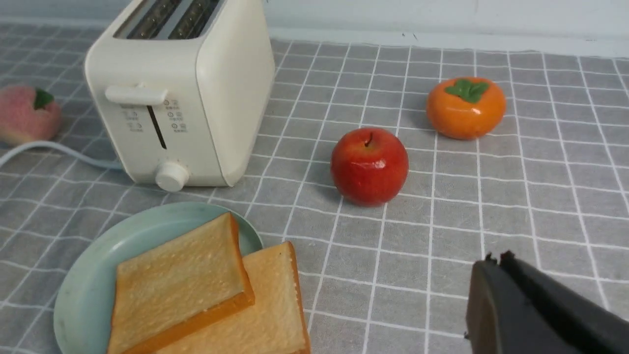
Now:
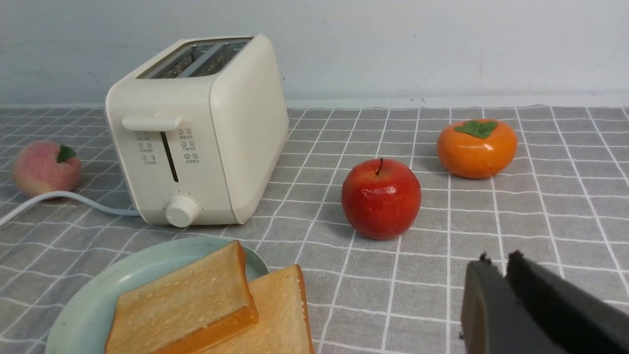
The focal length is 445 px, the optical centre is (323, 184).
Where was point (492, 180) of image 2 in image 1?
[478, 141]
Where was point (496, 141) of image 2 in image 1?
[485, 106]
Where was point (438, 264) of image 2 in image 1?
[421, 233]
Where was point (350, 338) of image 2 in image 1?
[338, 308]
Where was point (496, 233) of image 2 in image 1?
[477, 201]
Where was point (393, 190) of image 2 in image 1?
[382, 164]
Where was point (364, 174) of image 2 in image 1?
[353, 146]
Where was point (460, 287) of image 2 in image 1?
[440, 259]
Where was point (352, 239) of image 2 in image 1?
[339, 204]
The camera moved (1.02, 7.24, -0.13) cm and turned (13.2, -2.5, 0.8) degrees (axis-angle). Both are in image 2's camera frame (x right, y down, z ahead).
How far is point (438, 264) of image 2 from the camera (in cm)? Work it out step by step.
Match in image 1: (421, 233)
Lens distortion: small
Corrected for the turn = (421, 233) rotated by (-13.2, 2.5, -0.8) degrees = (449, 341)
Shift in y = 341 - 264 = 77 px
Pixels from centre = 341 - 184 = 157 px
Depth = (focal length * move down - pixels from centre * move ahead) / shift = (445 * 7.24 - 157 * (-0.13)) / 77 = (3221.8 - (-20.41)) / 77 = 3242.21 / 77 = 42.1 cm
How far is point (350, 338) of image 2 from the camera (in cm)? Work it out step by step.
Match in image 1: (338, 308)
Lens distortion: small
Corrected for the turn = (338, 308) rotated by (-13.2, 2.5, -0.8) degrees = (363, 428)
Shift in y = 428 - 338 = 90 px
Pixels from centre = 428 - 184 = 244 px
Depth = (focal length * move down - pixels from centre * move ahead) / shift = (445 * 7.24 - 244 * (-0.13)) / 90 = (3221.8 - (-31.72)) / 90 = 3253.52 / 90 = 36.2 cm
